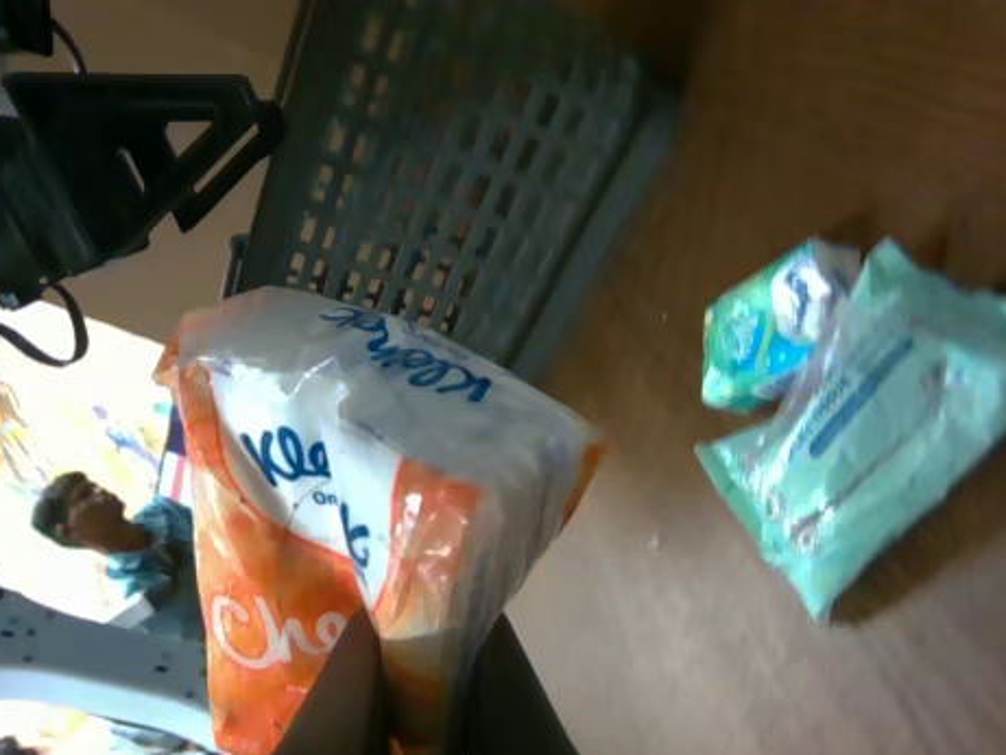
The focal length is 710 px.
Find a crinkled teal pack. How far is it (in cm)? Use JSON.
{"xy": [939, 361], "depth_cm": 22.0}
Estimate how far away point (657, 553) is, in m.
0.39
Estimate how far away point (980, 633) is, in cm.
21.4
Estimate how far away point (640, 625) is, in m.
0.38
